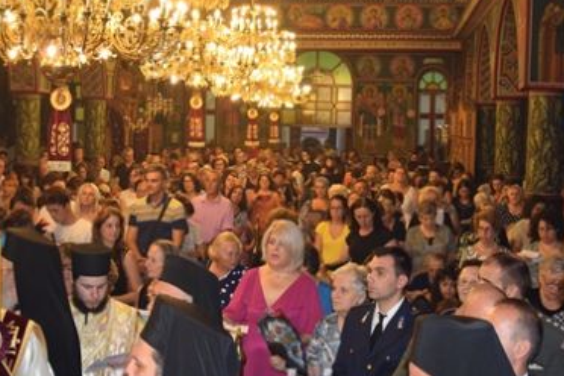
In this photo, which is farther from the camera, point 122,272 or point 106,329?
point 122,272

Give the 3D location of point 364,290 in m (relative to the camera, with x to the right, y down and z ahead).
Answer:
(0.50, 0.62, 6.05)

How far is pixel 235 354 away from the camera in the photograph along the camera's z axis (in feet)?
10.8

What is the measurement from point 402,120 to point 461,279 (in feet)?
92.7

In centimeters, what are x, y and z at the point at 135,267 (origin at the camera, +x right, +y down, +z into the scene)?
(-127, 69, 856)

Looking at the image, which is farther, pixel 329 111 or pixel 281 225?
pixel 329 111

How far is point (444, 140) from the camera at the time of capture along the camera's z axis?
112ft

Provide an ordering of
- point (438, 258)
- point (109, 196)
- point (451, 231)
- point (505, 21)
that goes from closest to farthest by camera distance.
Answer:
1. point (438, 258)
2. point (451, 231)
3. point (109, 196)
4. point (505, 21)

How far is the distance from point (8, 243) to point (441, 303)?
3.09 meters

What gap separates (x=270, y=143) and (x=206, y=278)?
3095cm

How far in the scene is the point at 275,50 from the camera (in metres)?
19.1

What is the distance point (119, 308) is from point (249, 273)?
1533 mm

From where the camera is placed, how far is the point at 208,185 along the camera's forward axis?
11723 millimetres

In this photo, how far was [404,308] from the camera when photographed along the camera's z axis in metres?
5.54

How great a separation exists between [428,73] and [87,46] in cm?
2622

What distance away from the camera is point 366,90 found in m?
34.4

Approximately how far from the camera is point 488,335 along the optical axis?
136 inches

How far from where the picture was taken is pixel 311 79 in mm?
35336

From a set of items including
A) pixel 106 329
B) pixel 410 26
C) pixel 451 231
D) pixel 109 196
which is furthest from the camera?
pixel 410 26

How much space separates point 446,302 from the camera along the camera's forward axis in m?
6.96

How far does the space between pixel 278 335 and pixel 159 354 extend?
274 centimetres

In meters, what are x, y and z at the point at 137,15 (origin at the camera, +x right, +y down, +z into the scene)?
(-1.51, -1.80, 10.27)
